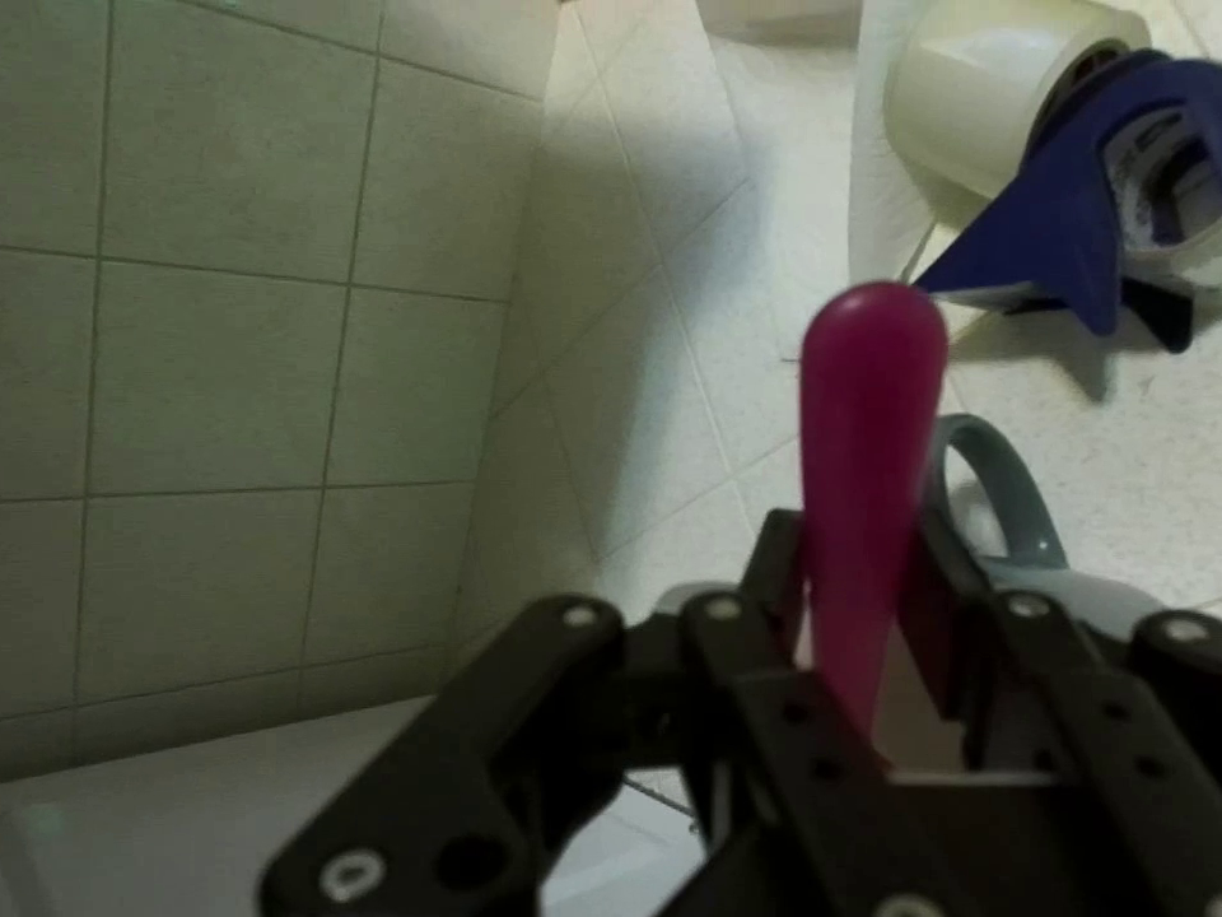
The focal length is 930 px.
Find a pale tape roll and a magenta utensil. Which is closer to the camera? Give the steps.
Pale tape roll: pixel (999, 55), depth ≈ 25.5 cm
Magenta utensil: pixel (875, 339), depth ≈ 12.9 cm
Comparison: 12.9 < 25.5
Answer: magenta utensil
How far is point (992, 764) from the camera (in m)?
0.11
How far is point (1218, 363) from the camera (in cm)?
26.2
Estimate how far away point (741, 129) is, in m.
0.39
